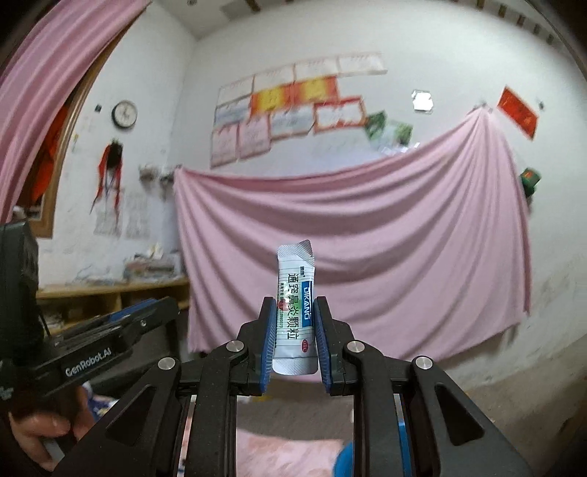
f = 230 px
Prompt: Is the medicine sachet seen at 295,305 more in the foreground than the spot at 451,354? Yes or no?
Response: Yes.

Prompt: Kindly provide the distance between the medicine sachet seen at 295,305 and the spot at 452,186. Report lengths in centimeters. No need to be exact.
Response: Approximately 104 centimeters.

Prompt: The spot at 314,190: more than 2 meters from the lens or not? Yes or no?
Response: No.

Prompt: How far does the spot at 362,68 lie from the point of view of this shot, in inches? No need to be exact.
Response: Approximately 39 inches.

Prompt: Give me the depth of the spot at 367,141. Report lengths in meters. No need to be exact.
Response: Approximately 0.98 meters.

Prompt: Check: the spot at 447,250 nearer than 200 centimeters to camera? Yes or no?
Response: Yes.

